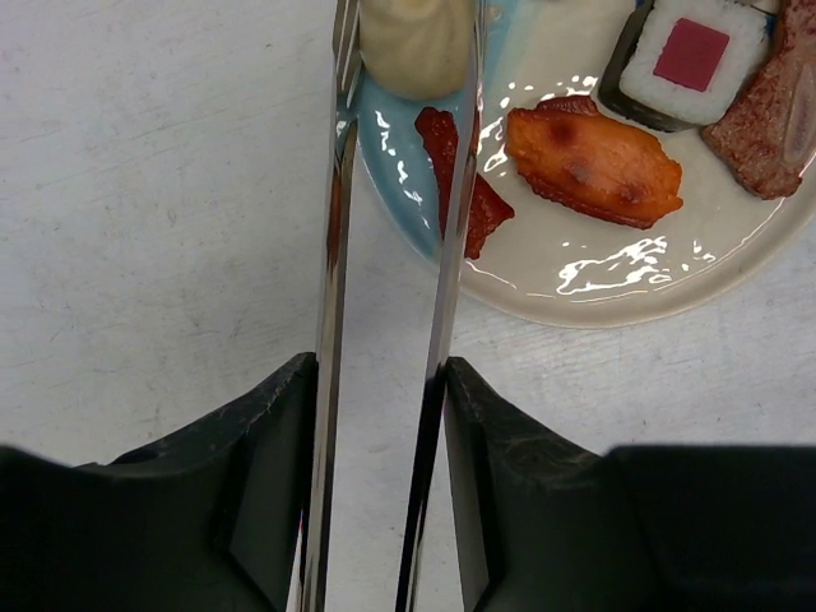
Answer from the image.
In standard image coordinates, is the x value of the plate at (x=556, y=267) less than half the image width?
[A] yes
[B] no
B
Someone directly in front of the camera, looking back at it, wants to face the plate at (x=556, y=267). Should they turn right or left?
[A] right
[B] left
B
